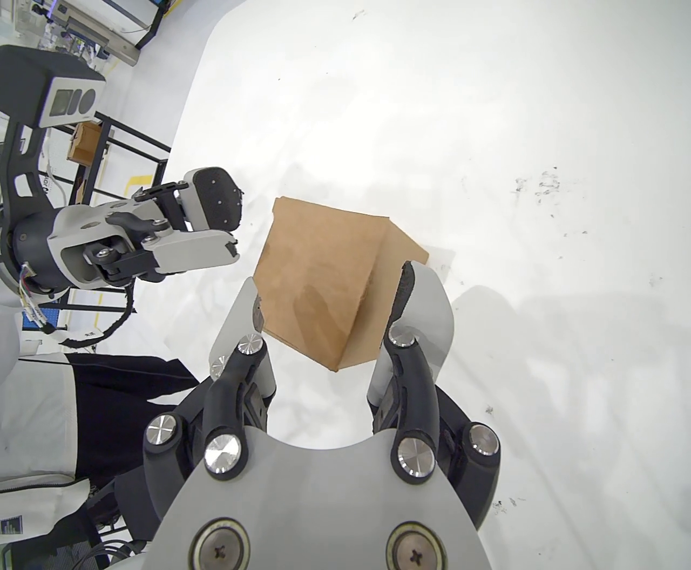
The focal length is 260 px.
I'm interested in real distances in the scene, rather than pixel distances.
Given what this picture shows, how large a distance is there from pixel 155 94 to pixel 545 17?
301.8 cm

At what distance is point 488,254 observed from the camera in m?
0.162

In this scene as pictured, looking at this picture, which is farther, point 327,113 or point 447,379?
point 327,113

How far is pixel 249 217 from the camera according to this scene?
31.7 centimetres

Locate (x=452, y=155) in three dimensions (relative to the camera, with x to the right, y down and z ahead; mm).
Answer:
(89, -89, 184)

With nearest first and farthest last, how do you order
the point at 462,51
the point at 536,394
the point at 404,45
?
1. the point at 536,394
2. the point at 462,51
3. the point at 404,45

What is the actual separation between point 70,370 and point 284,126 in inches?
28.61

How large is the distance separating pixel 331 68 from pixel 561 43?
206 mm

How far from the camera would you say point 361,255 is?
121mm

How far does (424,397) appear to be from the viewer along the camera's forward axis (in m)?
0.064

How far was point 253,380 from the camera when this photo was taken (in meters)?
0.078

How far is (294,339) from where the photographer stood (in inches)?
5.49

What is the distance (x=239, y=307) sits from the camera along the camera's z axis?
0.344 feet

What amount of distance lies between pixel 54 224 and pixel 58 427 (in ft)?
2.086

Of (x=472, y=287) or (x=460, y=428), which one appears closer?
(x=460, y=428)

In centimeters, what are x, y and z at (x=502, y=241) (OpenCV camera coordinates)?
(10.9, -2.3, 15.8)

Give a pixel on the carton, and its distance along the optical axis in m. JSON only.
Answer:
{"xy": [324, 242], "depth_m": 0.133}

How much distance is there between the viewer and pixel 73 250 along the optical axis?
0.505 ft
